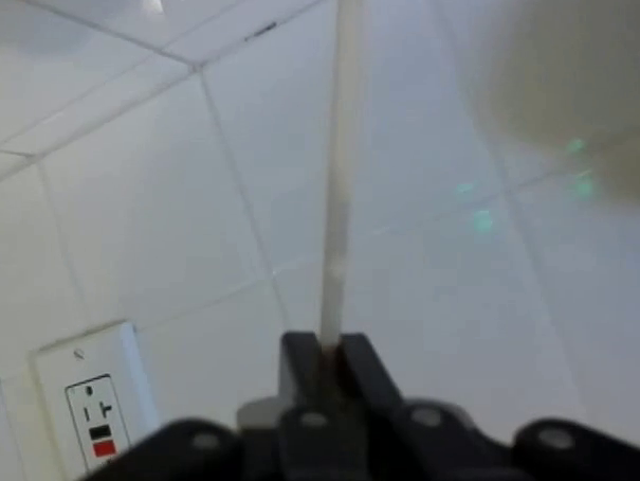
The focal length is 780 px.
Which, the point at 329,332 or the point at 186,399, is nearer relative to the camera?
the point at 329,332

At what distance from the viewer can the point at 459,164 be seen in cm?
34.8

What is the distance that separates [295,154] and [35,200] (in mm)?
162

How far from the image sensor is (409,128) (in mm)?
355

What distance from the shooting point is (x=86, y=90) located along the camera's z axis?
36.9cm

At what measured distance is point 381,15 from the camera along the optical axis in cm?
36.0

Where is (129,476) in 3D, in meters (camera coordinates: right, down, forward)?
(-0.027, 0.033, 0.106)

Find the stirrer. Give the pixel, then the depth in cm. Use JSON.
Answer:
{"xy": [345, 126], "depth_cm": 17.7}

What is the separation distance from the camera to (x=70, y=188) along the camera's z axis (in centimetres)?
42.1

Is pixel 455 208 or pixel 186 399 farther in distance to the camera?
pixel 186 399

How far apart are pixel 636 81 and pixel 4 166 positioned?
12.35 inches

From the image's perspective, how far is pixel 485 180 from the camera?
0.344 metres

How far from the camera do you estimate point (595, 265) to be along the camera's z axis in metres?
0.329

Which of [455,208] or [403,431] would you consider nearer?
[403,431]

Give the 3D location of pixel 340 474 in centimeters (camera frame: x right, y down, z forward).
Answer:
(0.3, 3.2, 10.5)

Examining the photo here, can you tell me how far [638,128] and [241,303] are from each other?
18.4 centimetres

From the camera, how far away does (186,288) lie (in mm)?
394

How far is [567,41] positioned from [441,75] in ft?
0.160
